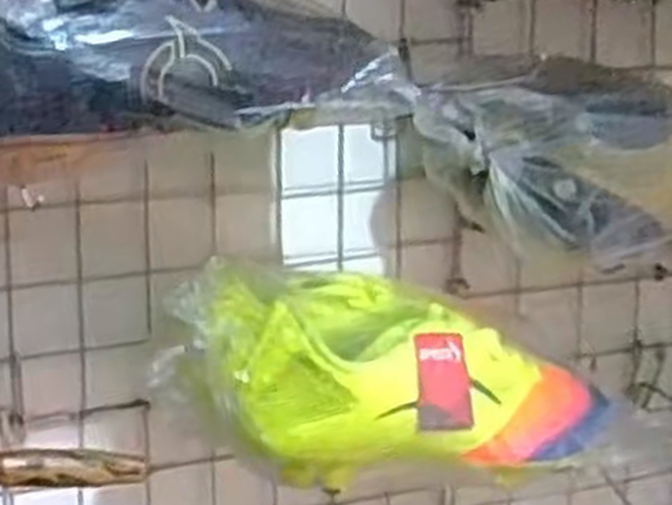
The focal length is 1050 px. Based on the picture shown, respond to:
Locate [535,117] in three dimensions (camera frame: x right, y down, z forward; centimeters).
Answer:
(12.3, -8.6, 67.9)

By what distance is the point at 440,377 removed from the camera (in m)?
0.65

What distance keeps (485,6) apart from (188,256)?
28.8 centimetres

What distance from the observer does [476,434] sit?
2.168 feet

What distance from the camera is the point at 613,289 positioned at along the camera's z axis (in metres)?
0.92

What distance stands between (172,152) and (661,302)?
1.488 feet

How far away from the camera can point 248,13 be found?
55.0cm

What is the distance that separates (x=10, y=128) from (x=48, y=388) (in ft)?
0.90

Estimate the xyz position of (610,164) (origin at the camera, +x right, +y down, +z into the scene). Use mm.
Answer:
(162, -55, 661)

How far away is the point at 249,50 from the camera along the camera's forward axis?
54.7cm

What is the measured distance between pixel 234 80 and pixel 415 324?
19.8 cm

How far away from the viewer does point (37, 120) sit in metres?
0.51

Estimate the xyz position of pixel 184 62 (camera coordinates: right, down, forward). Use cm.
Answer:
(-7.8, -9.7, 53.2)

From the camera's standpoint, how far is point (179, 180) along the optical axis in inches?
28.92

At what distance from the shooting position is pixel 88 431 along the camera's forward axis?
75.2 centimetres

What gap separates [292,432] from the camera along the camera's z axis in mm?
611

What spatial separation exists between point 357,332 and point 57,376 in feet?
0.74
